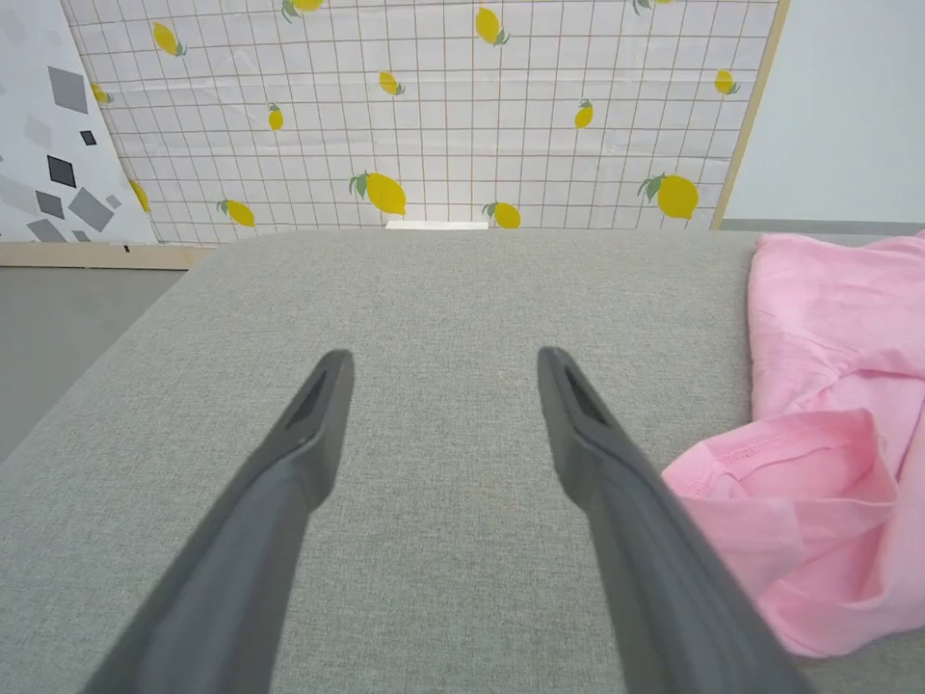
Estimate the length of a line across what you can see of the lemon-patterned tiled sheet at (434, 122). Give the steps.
Actual size ≈ 123.4 cm
Edge pixels: (108, 122), (742, 122)
Size in the image = 742 - 108 = 634 px
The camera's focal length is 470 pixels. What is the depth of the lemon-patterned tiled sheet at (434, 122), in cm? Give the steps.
Distance from the camera = focal length · actual size / size in the image = 470 · 123.4 / 634 = 91.5 cm
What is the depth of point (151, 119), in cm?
93.7
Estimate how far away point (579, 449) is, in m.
0.08
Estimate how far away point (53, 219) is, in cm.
111.5
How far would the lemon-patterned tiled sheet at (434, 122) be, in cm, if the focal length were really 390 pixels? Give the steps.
Distance from the camera = focal length · actual size / size in the image = 390 · 123.4 / 634 = 75.9 cm
